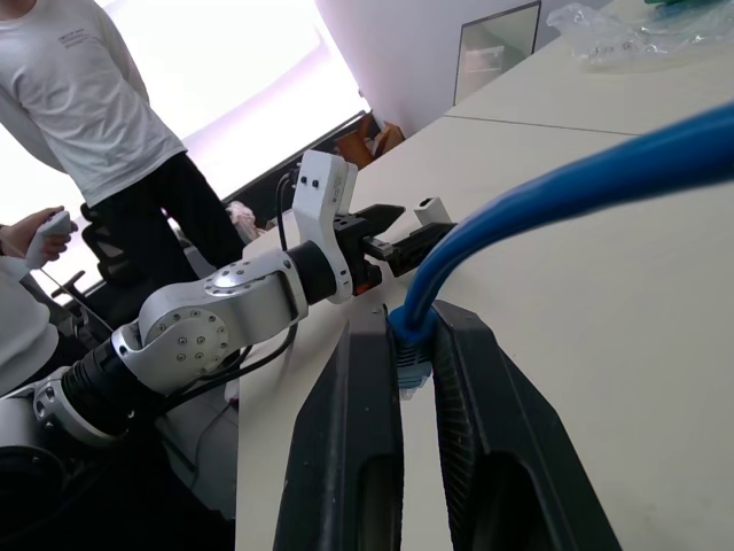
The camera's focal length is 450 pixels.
Depth-wise, of the point at 438,414 and the white shirt near 76,80, the nearer is the point at 438,414.
Seen from the camera, the coupler near 429,208 lies at a depth of 14.5 inches.
From the camera's viewpoint, the farther of the point at 227,271 and the point at 645,29 is the point at 645,29.
In this photo, of the point at 333,195 and the point at 369,319, the more distant one is the point at 333,195.
Between the point at 564,447 and the point at 62,125, the nearer to the camera turns out to be the point at 564,447.
Straight-line distance, the coupler near 429,208 to the point at 227,271: 6.5 inches.
